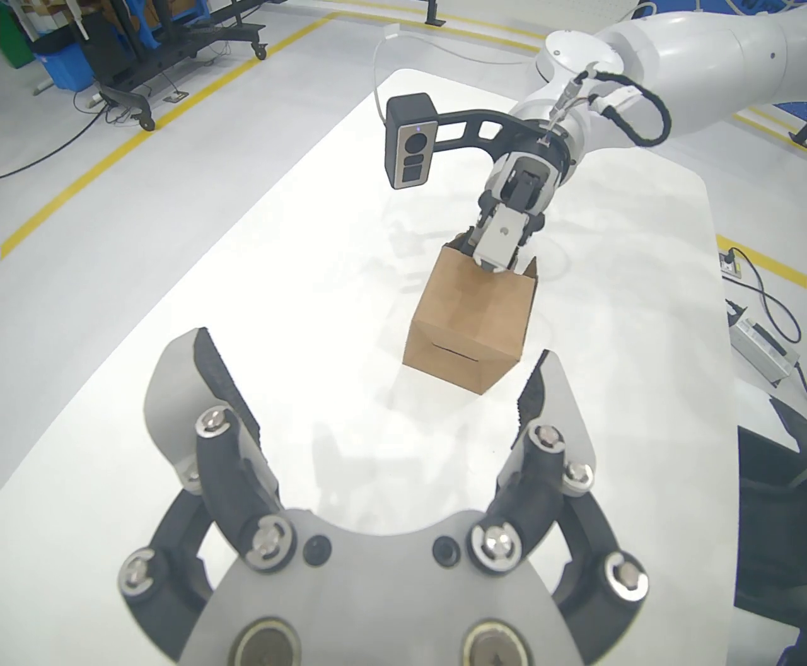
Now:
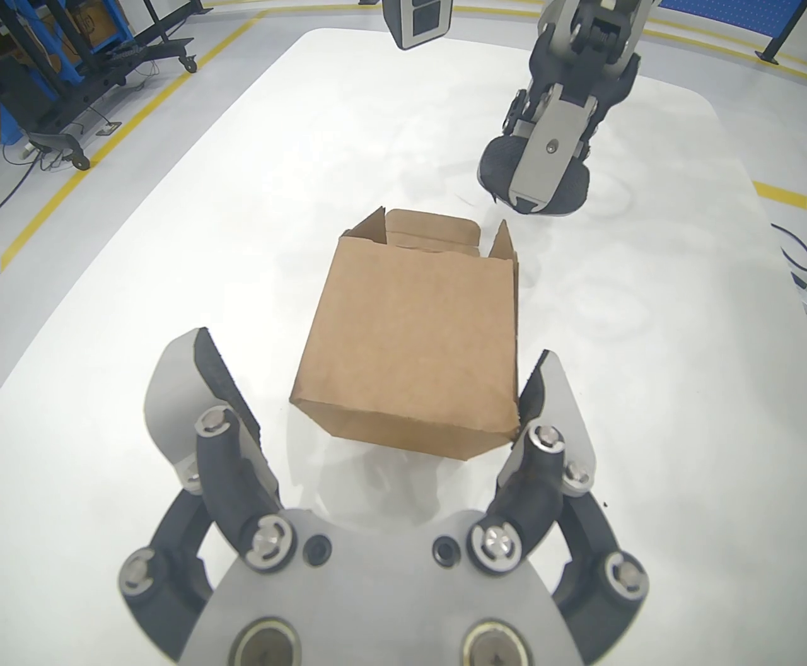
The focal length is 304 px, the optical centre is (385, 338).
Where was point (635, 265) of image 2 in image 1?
[611, 294]
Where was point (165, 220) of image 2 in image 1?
[291, 204]
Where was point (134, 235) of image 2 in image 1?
[268, 210]
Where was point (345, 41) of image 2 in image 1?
[427, 86]
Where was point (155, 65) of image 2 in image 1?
[227, 46]
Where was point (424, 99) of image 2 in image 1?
hidden
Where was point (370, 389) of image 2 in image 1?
[452, 316]
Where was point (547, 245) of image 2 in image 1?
[553, 270]
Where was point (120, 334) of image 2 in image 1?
[261, 275]
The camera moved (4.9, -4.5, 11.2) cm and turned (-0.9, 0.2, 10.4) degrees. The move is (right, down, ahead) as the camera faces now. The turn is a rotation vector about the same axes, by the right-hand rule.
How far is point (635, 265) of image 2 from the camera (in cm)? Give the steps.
In image 1: (611, 294)
Lens distortion: too large to triangulate
Depth ≈ 23.4 cm
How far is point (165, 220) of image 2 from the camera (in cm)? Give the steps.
In image 1: (291, 204)
Lens distortion: too large to triangulate
Depth ≈ 26.3 cm
